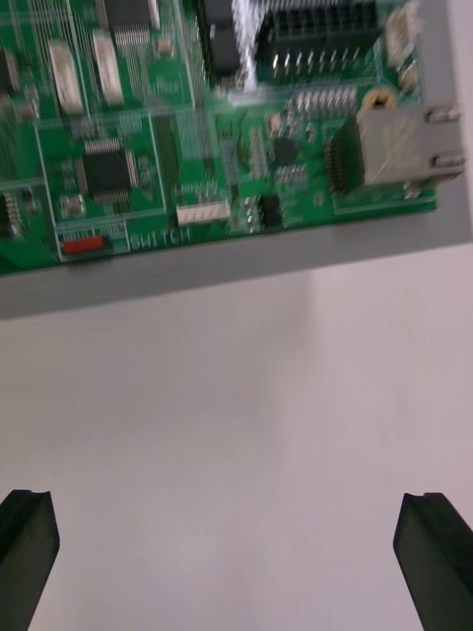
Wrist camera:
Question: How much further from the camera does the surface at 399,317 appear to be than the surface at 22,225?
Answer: roughly 16.7 cm

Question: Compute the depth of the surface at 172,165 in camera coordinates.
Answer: roughly 9.3 cm

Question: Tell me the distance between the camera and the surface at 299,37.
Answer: roughly 8.7 cm

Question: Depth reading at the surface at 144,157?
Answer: roughly 9.2 cm

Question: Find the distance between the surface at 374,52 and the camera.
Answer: roughly 9.7 cm

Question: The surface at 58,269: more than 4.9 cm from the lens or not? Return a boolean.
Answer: true

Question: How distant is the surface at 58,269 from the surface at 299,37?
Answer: roughly 7.7 cm

